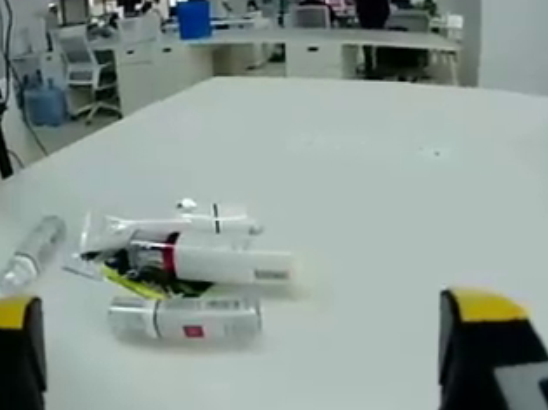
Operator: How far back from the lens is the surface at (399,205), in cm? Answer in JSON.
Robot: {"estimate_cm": 45.4}
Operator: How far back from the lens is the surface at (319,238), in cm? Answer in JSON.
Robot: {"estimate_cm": 40.4}
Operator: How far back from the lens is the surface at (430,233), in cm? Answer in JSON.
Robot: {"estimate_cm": 39.7}
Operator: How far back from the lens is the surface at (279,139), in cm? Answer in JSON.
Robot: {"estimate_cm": 66.7}
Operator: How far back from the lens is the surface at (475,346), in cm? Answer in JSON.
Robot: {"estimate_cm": 8.0}
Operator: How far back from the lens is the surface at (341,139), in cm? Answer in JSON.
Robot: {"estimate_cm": 65.7}
